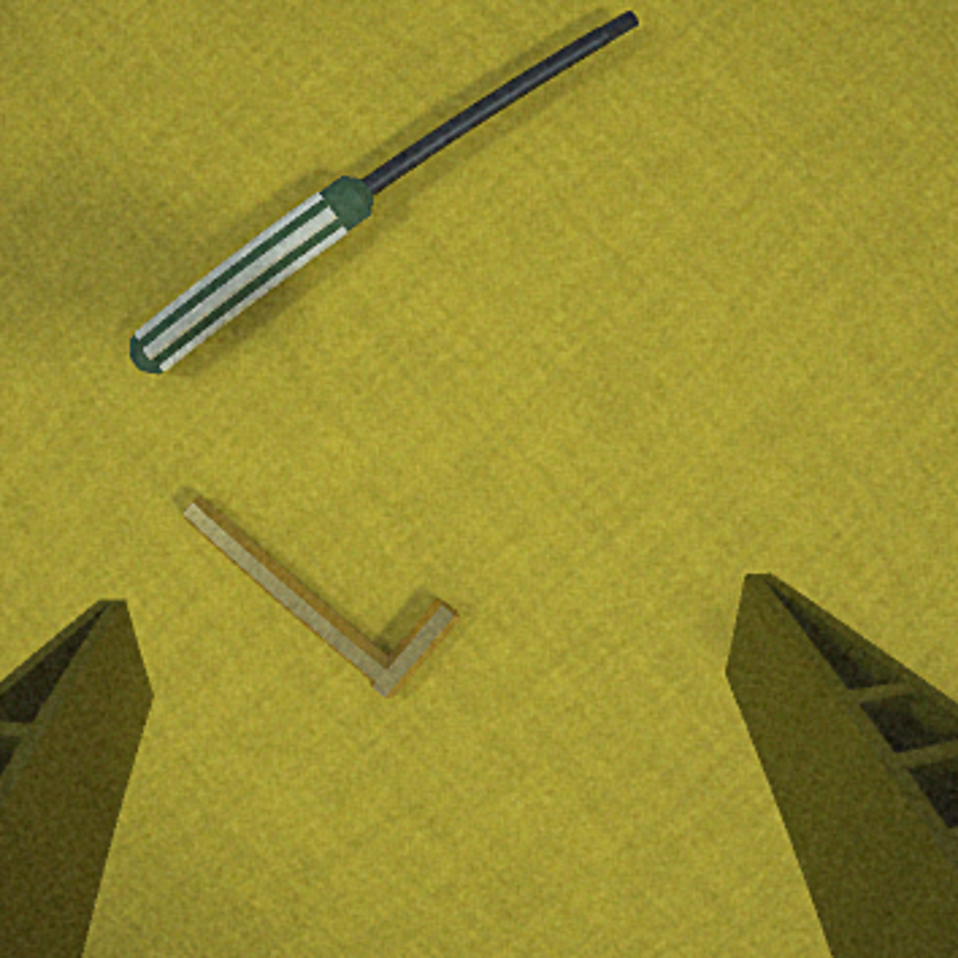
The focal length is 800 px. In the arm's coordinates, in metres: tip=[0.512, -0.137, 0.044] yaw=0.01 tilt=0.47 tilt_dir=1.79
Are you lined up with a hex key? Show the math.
Hex key: at (320, 615)
Going straight down, the gripper lands at: (476, 557)
Offset right in the image ≈ -0.036 m
Offset up in the image ≈ -0.012 m
Image right, in the arm's axes = (cos(yaw), sin(yaw)) = (cos(0.01), sin(0.01)) = (1.000, 0.010)
Image up, in the arm's axes = (-sin(yaw), cos(yaw)) = (-0.010, 1.000)
Move = offset right · image right + offset up · image up = -0.036 · (1.000, 0.010) + (-0.012) · (-0.010, 1.000) = (-0.036, -0.012) m
Target = tip + move = (0.512, -0.137) + (-0.036, -0.012) = (0.476, -0.149) m
Distance to move = √((-0.036)² + (-0.012)²) = 0.038 m
Lined up (within 0.02 m)? 0.038 ≥ 0.02, so no
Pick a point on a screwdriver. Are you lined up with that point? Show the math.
Screwdriver: at (328, 220)
Going straight down, the gripper lands at: (476, 557)
Offset right in the image ≈ -0.030 m
Offset up in the image ≈ 0.079 m
Image right, in the arm's axes = (cos(yaw), sin(yaw)) = (cos(0.01), sin(0.01)) = (1.000, 0.010)
Image up, in the arm's axes = (-sin(yaw), cos(yaw)) = (-0.010, 1.000)
Move = offset right · image right + offset up · image up = -0.030 · (1.000, 0.010) + 0.079 · (-0.010, 1.000) = (-0.031, 0.079) m
Target = tip + move = (0.512, -0.137) + (-0.031, 0.079) = (0.481, -0.058) m
Distance to move = √((-0.031)² + 0.079²) = 0.085 m
Lined up (within 0.02 m)? 0.085 ≥ 0.02, so no
